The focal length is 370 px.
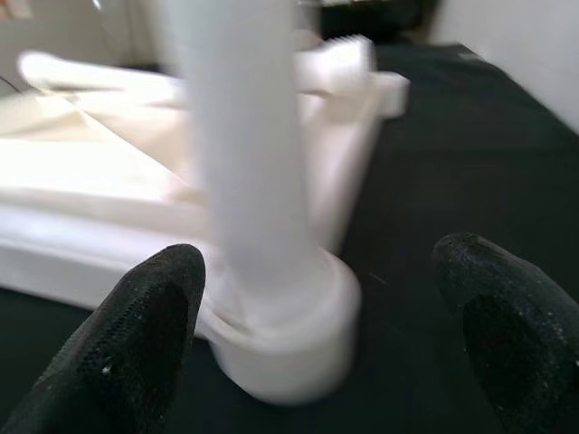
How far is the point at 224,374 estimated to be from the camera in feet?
0.522

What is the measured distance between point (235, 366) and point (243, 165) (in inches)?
3.35

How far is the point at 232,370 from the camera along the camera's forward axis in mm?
153

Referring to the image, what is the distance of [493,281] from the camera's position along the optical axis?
2.88 inches

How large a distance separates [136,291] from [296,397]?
10.3 centimetres

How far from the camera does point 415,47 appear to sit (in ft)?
2.333

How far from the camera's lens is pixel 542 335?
0.202 ft

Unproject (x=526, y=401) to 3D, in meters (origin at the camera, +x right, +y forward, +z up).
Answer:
(0.042, 0.066, -0.033)

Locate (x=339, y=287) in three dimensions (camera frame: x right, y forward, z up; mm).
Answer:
(20, 142, -27)

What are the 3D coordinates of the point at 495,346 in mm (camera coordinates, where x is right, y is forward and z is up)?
(41, 74, -26)

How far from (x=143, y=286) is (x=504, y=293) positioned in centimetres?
6.8

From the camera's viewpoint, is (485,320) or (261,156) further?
(261,156)

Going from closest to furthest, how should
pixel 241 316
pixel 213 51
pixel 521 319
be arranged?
pixel 521 319 → pixel 213 51 → pixel 241 316

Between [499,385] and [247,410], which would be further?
[247,410]

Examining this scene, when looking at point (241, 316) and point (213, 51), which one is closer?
point (213, 51)

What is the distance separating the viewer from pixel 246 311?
13.6 cm

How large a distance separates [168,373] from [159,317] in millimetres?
12

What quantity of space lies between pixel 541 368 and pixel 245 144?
0.083 m

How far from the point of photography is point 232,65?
9.5cm

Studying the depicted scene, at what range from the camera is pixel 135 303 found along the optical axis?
0.067 metres

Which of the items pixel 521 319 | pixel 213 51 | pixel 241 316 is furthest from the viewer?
pixel 241 316

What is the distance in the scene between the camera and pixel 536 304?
0.210ft
